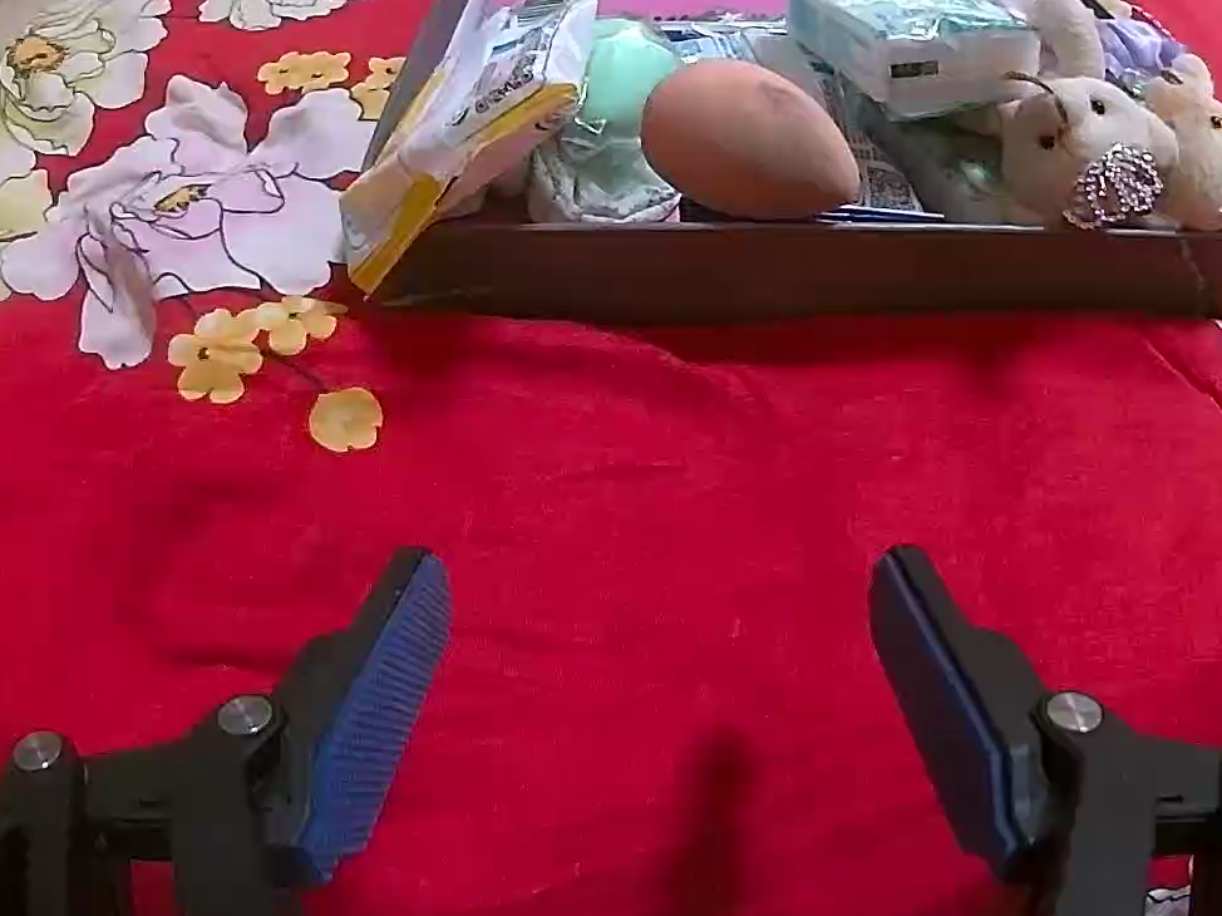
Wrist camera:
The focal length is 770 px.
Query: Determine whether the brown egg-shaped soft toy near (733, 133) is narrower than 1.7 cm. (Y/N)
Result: N
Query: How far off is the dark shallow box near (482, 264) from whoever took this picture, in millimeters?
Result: 192 mm
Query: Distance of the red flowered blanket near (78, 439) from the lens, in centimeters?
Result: 17.5 cm
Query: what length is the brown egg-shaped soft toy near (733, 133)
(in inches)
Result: 2.1 in
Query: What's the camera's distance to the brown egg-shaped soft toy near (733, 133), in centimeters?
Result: 17.6 cm
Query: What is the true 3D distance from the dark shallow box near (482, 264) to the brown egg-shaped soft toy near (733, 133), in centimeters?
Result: 7.1 cm
